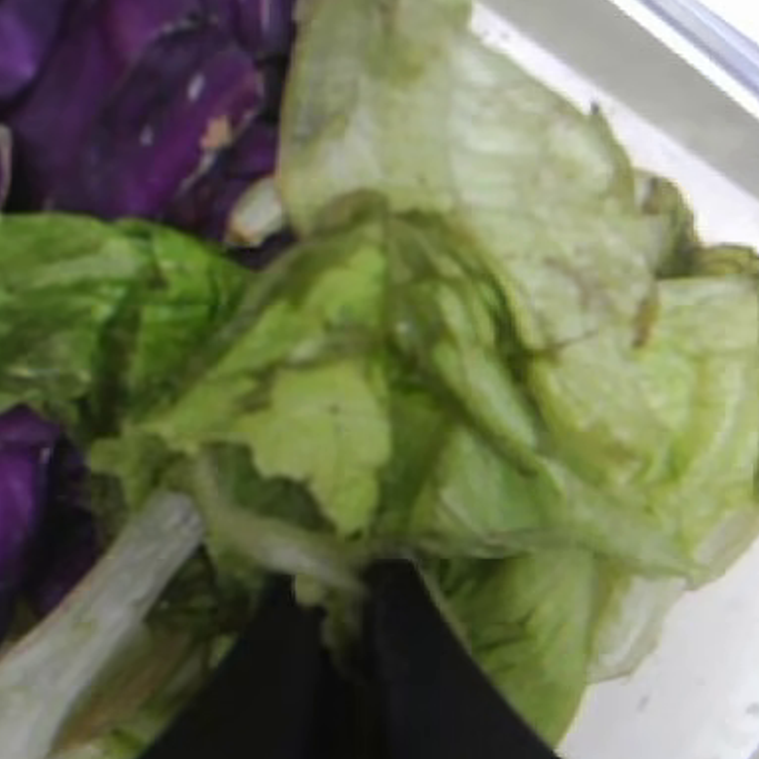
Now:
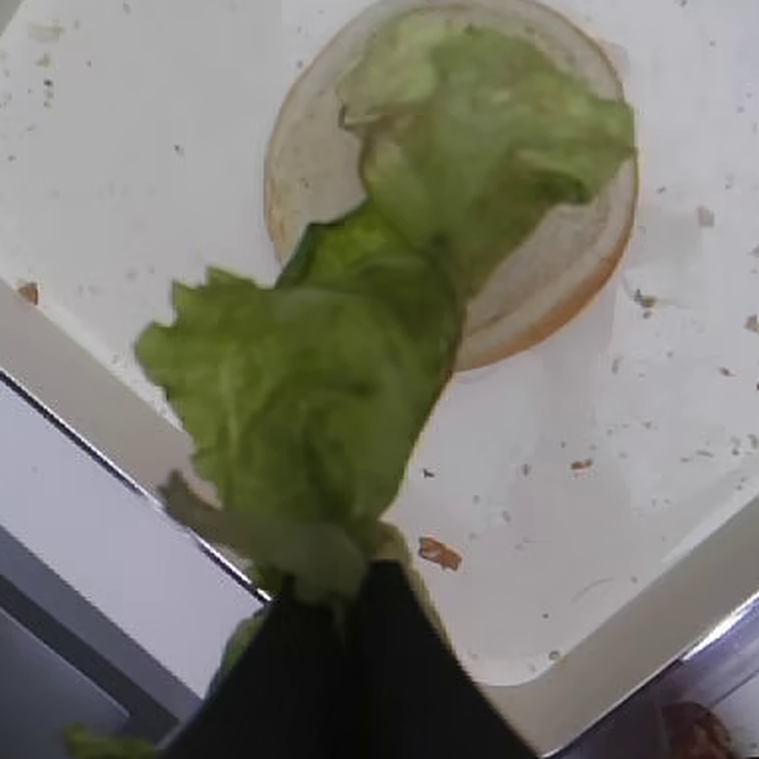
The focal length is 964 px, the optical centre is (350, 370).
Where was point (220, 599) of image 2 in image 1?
out of view
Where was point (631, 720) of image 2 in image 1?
out of view
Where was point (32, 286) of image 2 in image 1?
out of view
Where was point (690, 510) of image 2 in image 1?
out of view
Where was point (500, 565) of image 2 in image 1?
out of view
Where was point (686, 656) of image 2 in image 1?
out of view
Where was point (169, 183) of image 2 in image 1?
out of view
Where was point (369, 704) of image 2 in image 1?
on the gripper
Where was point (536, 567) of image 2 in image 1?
out of view
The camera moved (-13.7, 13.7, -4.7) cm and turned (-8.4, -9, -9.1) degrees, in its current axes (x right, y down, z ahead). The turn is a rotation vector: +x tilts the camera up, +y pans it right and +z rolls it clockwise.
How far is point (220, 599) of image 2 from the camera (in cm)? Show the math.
Match in image 1: out of view, so can't triangulate
Depth by eye ≈ 30.6 cm
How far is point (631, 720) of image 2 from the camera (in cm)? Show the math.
Match in image 1: out of view, so can't triangulate
Depth by eye ≈ 26.4 cm
